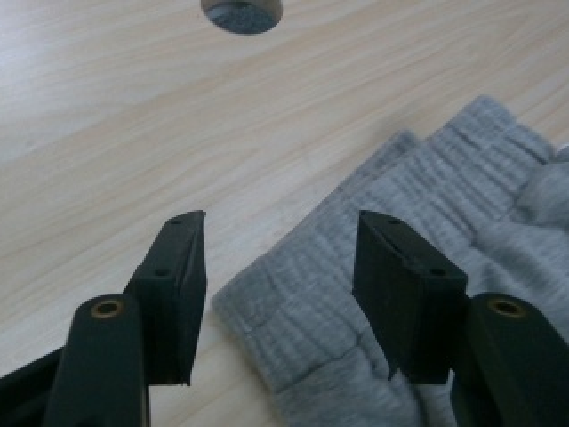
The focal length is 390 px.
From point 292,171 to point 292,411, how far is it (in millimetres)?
110

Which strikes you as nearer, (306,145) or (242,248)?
(242,248)

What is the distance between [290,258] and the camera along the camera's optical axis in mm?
170

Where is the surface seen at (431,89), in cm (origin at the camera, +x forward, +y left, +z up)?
(24.1, -8.8, 7.5)

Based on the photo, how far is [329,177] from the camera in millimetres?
203

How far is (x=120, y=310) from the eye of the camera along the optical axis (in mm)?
66

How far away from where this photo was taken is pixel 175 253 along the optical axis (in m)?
0.081

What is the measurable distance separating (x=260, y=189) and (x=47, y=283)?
10.4 cm

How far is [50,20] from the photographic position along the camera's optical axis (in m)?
0.202

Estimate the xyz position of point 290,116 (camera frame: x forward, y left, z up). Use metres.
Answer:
(0.212, -0.003, 0.053)

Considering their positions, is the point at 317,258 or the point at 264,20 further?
the point at 264,20

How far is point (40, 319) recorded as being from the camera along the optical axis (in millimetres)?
148

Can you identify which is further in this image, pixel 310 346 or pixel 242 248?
pixel 242 248

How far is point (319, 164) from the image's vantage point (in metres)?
0.205

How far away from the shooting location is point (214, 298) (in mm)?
162

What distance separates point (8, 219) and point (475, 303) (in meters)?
0.179

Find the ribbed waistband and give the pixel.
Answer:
(329, 249)

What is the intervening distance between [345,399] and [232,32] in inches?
7.99
